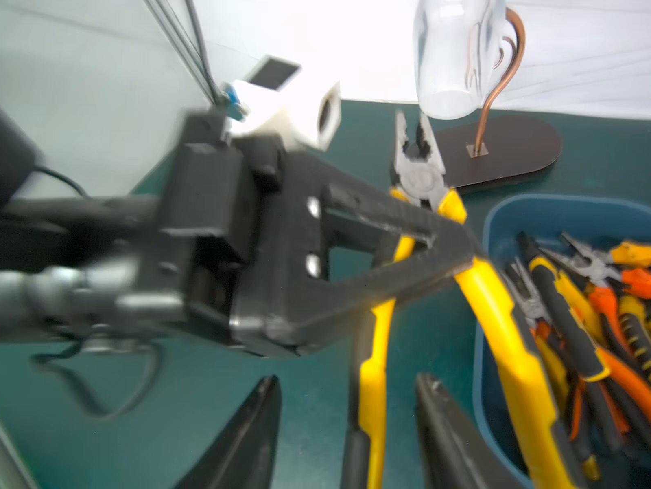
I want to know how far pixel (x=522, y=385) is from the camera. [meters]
0.096 m.

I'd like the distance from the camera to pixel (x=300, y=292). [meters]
0.085 m.

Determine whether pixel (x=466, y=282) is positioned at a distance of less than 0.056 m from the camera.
No.

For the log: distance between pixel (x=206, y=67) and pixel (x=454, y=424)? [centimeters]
88.0 cm.

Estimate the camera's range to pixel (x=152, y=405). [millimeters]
361 mm.

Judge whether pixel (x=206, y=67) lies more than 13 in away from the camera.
Yes.

